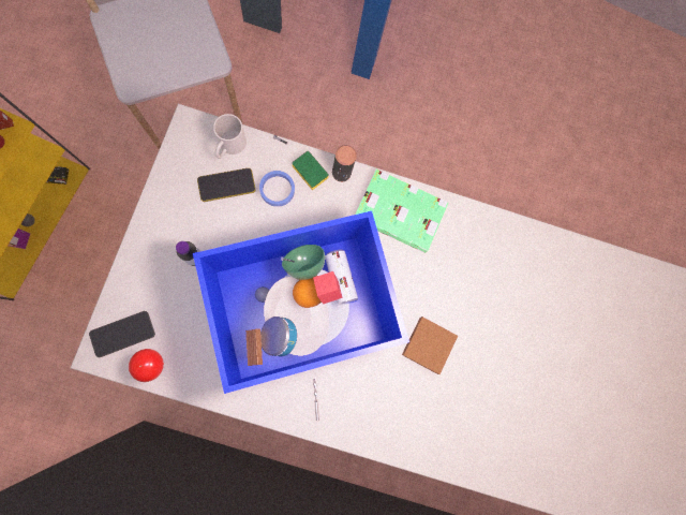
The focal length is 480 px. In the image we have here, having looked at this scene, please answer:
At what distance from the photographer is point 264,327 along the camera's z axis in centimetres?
105.9

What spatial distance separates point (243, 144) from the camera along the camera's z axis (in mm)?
1281

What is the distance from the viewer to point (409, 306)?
1.269 meters

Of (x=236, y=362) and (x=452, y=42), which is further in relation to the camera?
(x=452, y=42)

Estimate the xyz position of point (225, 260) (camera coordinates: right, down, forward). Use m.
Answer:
(-0.273, 0.006, 1.119)

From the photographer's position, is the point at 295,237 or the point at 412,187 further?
the point at 412,187

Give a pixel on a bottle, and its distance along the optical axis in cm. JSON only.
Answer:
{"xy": [187, 251], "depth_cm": 111.5}

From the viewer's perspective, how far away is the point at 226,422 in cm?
204.2

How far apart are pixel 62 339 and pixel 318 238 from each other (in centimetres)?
148.6

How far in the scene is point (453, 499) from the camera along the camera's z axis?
6.789 feet

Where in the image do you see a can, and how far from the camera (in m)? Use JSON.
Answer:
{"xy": [343, 163], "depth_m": 1.183}

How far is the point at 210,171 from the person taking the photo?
128.6 centimetres

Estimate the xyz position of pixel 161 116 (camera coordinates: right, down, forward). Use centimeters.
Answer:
(-85.1, -66.0, 225.4)

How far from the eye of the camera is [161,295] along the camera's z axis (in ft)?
3.994

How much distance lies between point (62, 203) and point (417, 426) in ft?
6.003

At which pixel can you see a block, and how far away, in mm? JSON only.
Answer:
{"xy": [327, 288], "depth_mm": 1081}

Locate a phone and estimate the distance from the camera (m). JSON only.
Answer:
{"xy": [121, 334], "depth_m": 1.185}

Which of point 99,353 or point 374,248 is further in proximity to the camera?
point 99,353

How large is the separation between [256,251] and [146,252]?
12.79 inches

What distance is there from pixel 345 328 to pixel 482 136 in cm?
154.4

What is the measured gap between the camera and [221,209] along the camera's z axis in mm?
1270
